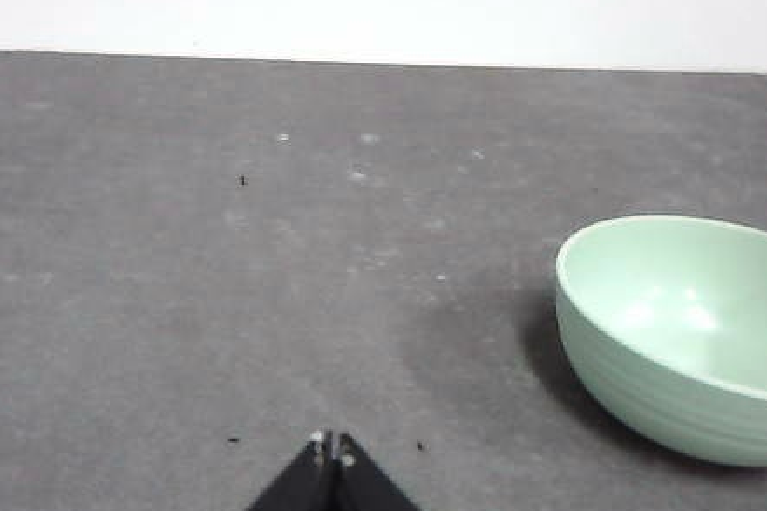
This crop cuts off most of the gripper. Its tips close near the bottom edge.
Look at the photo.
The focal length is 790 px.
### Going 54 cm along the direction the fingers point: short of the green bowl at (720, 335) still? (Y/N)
N.

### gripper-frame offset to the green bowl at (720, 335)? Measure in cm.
Right 17.8 cm / down 7.2 cm / forward 23.2 cm.

